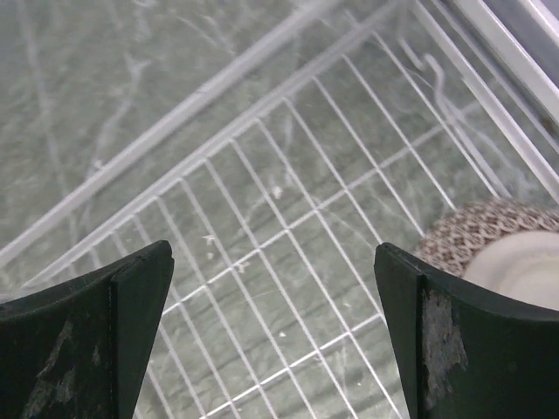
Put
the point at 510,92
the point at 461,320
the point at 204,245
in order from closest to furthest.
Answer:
the point at 461,320, the point at 510,92, the point at 204,245

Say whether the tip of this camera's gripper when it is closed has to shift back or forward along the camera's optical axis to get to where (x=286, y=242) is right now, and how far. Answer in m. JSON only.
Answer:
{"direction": "forward", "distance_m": 0.151}

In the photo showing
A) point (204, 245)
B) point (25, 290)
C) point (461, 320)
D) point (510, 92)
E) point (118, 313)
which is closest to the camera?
point (461, 320)

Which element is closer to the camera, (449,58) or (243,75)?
(449,58)

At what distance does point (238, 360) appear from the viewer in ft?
1.000

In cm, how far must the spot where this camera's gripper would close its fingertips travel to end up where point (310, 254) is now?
14.9

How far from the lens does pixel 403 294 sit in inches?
4.45

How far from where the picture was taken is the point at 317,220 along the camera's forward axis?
295 mm

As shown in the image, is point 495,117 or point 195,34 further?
point 195,34

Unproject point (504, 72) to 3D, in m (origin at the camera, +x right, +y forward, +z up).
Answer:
(0.170, 0.265, 0.105)

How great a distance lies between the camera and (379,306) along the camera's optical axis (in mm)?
279

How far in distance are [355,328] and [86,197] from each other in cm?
29.6

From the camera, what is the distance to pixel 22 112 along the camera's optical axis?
0.383m

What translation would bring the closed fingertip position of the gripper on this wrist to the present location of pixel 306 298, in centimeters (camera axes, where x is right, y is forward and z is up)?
(2.0, 14.4, -6.1)

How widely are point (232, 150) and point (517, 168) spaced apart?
23.4 cm

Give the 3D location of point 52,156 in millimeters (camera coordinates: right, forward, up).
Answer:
(-253, 369, 55)

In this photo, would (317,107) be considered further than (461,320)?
Yes

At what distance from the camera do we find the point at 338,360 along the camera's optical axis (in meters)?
0.284

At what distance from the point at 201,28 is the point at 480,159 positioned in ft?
0.920

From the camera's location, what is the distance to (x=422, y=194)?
0.275 m

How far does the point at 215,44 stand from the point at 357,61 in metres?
0.138

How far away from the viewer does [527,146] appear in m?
0.259

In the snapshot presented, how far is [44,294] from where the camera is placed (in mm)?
88

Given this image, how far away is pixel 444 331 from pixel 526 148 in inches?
9.34

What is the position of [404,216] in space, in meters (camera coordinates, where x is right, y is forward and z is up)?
(0.096, 0.278, -0.008)

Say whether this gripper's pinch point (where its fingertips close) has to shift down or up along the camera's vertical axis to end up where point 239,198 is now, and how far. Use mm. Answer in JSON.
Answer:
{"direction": "up", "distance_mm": 25}

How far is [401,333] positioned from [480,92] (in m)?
0.233
